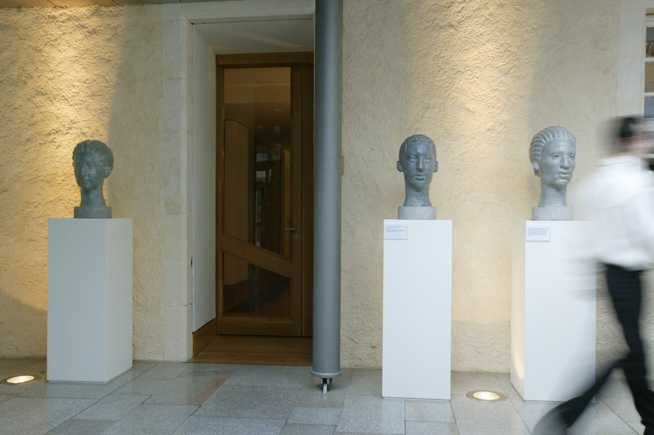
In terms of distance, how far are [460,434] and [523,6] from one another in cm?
321

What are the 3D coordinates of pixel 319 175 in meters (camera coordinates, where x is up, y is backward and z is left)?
(0.29, -3.75, 0.05)

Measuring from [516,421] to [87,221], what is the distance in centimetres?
316

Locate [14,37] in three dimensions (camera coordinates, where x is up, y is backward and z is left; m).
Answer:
(1.57, -4.73, 2.72)

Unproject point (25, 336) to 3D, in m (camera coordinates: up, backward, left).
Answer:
(-1.03, -4.69, 2.60)

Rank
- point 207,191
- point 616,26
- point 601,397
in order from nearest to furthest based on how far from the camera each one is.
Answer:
1. point 601,397
2. point 616,26
3. point 207,191

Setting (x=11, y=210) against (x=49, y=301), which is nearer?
(x=49, y=301)

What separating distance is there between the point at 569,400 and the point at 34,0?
4.90 metres

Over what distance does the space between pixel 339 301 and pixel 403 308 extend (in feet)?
1.53

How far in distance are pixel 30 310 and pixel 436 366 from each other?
11.4 feet

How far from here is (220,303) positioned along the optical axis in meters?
5.38

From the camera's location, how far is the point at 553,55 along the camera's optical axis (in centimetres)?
423

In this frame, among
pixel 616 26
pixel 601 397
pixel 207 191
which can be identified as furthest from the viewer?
pixel 207 191

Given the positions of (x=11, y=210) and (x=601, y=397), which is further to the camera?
(x=11, y=210)

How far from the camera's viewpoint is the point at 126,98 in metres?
4.61

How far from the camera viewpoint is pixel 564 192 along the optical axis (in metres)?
3.62

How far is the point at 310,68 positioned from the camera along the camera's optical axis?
5.30 meters

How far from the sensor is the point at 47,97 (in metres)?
4.69

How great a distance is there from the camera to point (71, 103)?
466 centimetres

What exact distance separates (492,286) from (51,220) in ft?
11.1

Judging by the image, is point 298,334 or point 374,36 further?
point 298,334

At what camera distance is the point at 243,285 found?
538 centimetres

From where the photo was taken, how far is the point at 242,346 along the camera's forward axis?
496 centimetres
